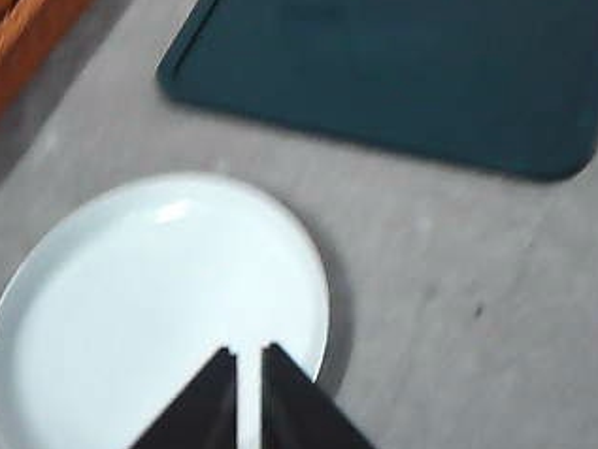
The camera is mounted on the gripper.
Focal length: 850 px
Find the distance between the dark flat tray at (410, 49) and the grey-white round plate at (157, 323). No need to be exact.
22 centimetres.

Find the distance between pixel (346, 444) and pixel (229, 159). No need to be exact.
41 centimetres.

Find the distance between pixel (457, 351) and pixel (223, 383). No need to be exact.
32 centimetres.

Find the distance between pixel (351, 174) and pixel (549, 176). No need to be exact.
10 centimetres.

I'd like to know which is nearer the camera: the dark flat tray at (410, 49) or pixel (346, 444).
Pixel (346, 444).

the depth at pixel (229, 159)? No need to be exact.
50 centimetres.

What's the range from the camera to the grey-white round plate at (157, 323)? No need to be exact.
45 centimetres.

